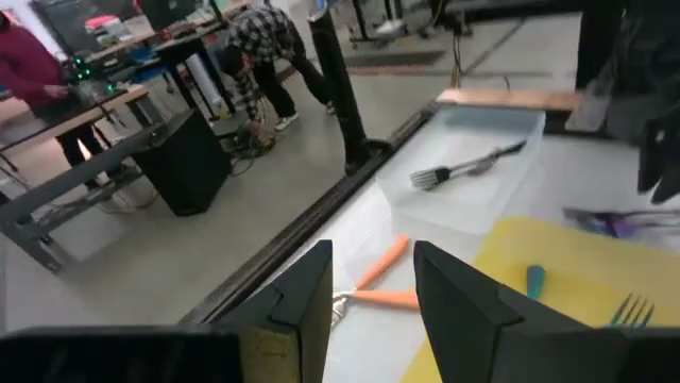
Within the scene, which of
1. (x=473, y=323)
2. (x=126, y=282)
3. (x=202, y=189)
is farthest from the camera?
(x=202, y=189)

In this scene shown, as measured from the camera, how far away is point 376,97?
124.36 inches

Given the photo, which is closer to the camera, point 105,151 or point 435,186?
point 435,186

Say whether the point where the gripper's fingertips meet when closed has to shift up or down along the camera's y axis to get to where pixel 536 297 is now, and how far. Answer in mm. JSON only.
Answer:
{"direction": "down", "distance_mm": 96}

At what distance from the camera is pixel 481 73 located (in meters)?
2.86

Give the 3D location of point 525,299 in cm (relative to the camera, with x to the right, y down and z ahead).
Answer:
(3.6, 2.1, 6.8)

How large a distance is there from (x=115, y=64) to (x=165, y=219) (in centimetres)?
124.1

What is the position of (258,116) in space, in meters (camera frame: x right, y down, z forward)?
(-0.829, -0.767, 3.377)

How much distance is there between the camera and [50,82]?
2.34 m

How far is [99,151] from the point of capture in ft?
8.49

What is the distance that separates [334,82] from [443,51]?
2149 millimetres

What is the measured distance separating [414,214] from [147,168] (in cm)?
218.4

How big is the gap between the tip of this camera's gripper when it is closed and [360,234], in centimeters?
44.9

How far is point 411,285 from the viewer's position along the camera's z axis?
452 mm

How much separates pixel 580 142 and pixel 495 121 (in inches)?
5.93

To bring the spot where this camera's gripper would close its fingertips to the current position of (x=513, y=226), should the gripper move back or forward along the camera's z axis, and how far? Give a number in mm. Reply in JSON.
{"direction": "forward", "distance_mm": 290}

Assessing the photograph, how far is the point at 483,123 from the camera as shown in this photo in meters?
0.69

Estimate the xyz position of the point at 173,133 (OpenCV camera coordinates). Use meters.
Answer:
(-1.119, -0.404, 2.260)

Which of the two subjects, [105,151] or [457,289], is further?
[105,151]

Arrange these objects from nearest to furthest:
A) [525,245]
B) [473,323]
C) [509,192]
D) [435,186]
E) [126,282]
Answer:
[473,323], [525,245], [509,192], [435,186], [126,282]

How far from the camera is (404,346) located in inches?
15.34

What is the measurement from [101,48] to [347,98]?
151.99 inches

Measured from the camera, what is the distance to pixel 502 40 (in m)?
3.27

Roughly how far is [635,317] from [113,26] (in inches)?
217.28

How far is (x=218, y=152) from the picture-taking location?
2.72 metres

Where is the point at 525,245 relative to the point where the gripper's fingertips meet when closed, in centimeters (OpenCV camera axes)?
(20.5, 4.1, 29.4)

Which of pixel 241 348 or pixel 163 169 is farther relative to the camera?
pixel 163 169
